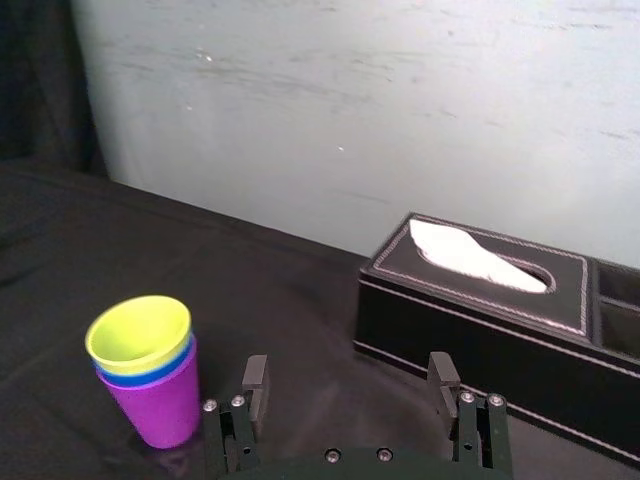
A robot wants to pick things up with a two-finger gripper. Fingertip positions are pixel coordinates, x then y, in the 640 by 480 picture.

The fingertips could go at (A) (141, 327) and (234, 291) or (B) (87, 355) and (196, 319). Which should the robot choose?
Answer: B

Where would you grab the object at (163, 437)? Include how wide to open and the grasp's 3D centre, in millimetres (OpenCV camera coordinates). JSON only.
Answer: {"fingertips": [[81, 385], [210, 335]], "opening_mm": 85, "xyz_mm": [-120, 78, 271]}

